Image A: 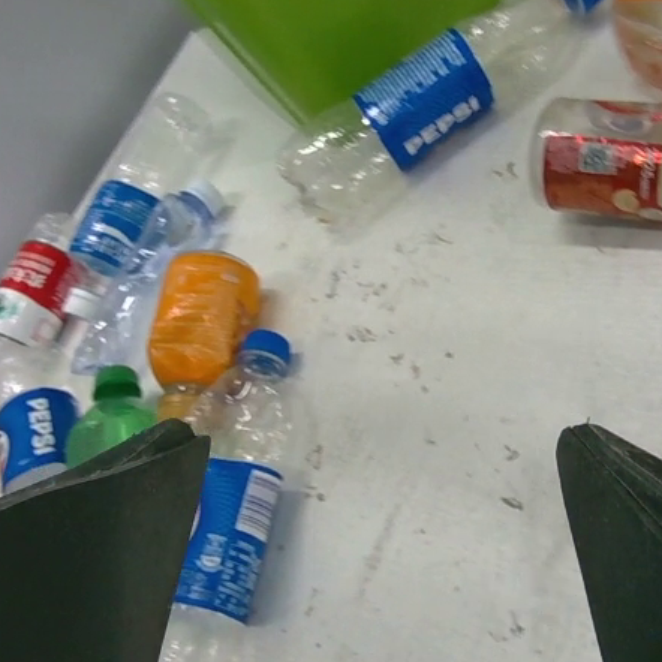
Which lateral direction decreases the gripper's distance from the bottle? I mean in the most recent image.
right
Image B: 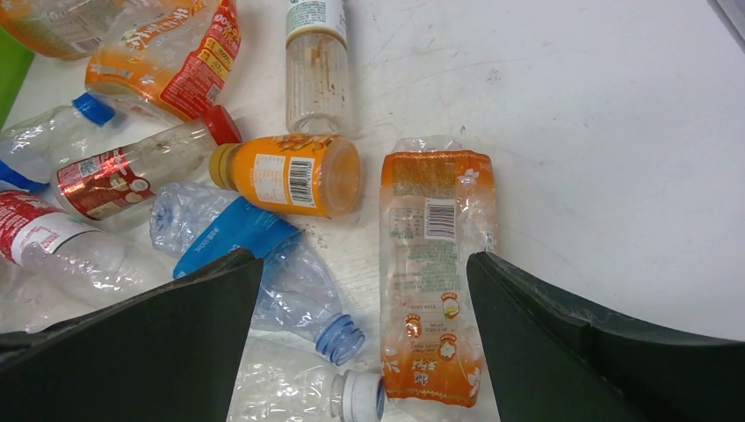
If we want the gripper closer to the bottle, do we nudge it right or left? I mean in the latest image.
left
